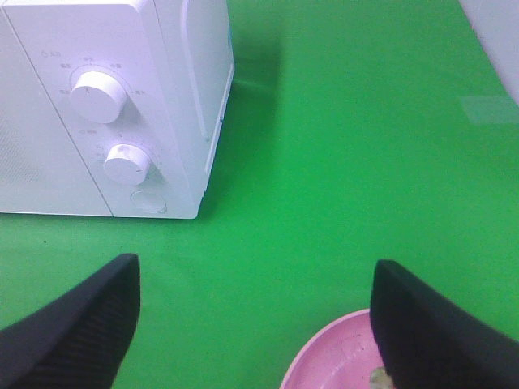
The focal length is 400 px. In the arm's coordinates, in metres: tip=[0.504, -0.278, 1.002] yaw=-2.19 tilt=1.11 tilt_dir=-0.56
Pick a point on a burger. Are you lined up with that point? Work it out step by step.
Burger: pixel (378, 378)
Going straight down, the gripper lands: below the picture
Offset right in the picture ≈ 0.072 m
Offset up in the picture ≈ 0.042 m
Picture right, in the arm's axes = (cos(yaw), sin(yaw)) = (cos(-2.19), sin(-2.19)) = (-0.580, -0.814)
Picture up, in the arm's axes = (-sin(yaw), cos(yaw)) = (0.814, -0.580)
Move = offset right × picture right + offset up × picture up = 0.072 × (-0.580, -0.814) + 0.042 × (0.814, -0.580) = (-0.008, -0.083) m
Target = tip + move = (0.504, -0.278) + (-0.008, -0.083) = (0.496, -0.361) m
Length of the move = √((-0.008)² + (-0.083)²) = 0.083 m
Lined up (within 0.02 m)? 0.083 ≥ 0.02, so no
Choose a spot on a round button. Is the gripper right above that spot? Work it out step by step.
Round button: pixel (149, 200)
Going straight down, the gripper lands: below the picture
Offset right in the picture ≈ -0.125 m
Offset up in the picture ≈ 0.197 m
Picture right, in the arm's axes = (cos(yaw), sin(yaw)) = (cos(-2.19), sin(-2.19)) = (-0.580, -0.814)
Picture up, in the arm's axes = (-sin(yaw), cos(yaw)) = (0.814, -0.580)
Move = offset right × picture right + offset up × picture up = -0.125 × (-0.580, -0.814) + 0.197 × (0.814, -0.580) = (0.233, -0.013) m
Target = tip + move = (0.504, -0.278) + (0.233, -0.013) = (0.737, -0.291) m
Length of the move = √(0.233² + (-0.013)²) = 0.233 m
Lined up (within 0.02 m)? 0.233 ≥ 0.02, so no
